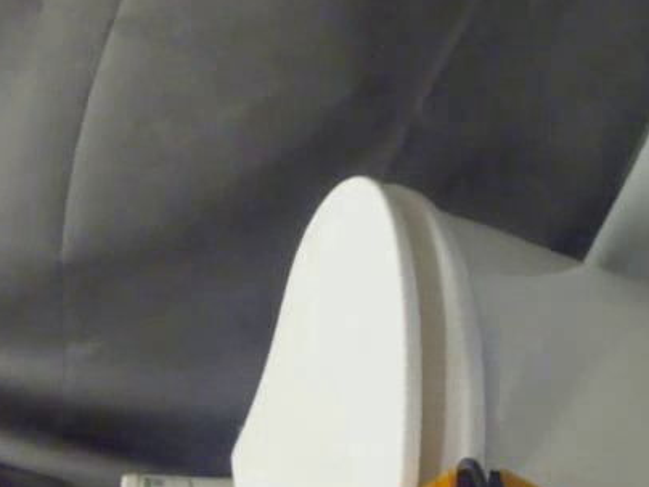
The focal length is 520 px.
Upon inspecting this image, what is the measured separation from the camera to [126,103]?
17.14 inches

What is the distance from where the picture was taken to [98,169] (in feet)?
1.531

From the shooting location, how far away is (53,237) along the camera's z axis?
503 millimetres

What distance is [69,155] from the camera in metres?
0.461

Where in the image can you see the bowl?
(619,399)

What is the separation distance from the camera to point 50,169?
0.468 meters

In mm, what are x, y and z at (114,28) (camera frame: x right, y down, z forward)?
(-207, -213, 400)

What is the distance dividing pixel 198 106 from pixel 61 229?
0.216 m

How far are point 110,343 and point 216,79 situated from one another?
346 millimetres

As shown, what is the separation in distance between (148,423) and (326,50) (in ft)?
1.695

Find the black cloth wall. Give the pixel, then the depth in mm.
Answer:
(249, 29), 397 mm

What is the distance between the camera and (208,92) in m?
0.425

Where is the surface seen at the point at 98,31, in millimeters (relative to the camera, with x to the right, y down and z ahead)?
(-224, -211, 400)

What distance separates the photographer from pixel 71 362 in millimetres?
560

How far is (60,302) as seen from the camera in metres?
0.533

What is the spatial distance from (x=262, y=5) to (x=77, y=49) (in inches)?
7.18
